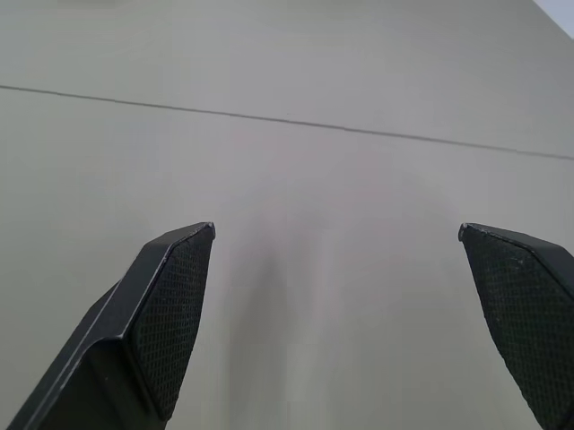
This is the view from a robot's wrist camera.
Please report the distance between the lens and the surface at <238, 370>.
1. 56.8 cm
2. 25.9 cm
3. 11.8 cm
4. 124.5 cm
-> 3
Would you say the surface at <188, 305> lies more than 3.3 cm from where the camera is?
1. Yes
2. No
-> 1
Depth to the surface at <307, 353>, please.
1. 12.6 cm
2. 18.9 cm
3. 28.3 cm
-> 1
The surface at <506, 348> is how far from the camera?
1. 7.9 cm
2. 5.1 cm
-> 1
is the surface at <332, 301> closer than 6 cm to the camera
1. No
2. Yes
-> 1
